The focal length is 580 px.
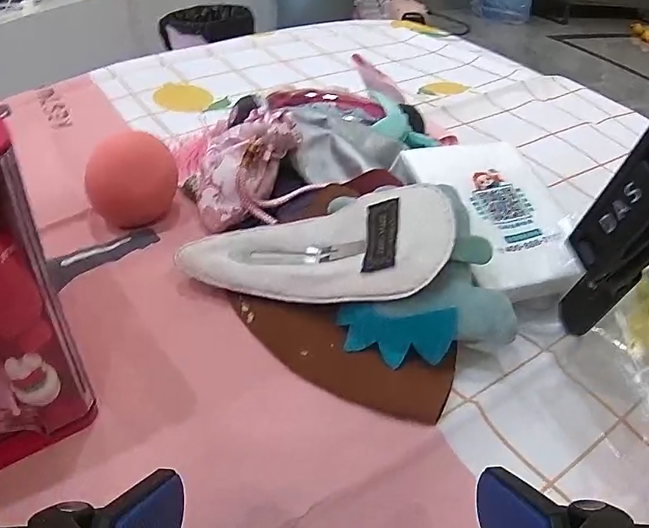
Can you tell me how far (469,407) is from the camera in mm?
217

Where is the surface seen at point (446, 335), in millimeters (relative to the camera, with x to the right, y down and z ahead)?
(47, 27, 221)

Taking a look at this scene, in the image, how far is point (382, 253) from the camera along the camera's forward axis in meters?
0.23

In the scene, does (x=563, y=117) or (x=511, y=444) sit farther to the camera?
(x=563, y=117)

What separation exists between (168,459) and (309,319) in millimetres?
86

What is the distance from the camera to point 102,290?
0.27 metres

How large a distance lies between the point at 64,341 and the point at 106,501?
0.06m

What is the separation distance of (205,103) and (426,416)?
0.34 meters

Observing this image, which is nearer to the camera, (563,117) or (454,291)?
(454,291)

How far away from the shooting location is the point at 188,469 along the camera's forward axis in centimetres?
19.4

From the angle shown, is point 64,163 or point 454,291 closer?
point 454,291

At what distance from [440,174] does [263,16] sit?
5.511 feet

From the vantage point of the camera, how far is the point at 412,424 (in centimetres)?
21.0

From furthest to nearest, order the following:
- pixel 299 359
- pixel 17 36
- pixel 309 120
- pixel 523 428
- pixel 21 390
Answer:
pixel 17 36, pixel 309 120, pixel 299 359, pixel 523 428, pixel 21 390

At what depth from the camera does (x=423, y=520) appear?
17.8 centimetres

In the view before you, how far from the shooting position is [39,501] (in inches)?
7.04

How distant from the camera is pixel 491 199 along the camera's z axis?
11.09 inches

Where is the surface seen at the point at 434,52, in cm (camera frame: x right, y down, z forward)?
(11.3, -22.2, 57.0)

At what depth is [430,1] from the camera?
2462 millimetres

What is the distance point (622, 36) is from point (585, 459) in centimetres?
314.7

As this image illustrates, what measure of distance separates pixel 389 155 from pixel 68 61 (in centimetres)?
149.9

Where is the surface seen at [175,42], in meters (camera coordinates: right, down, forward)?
(-0.386, -0.589, 1.417)

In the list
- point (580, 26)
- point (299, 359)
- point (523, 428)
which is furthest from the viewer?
point (580, 26)
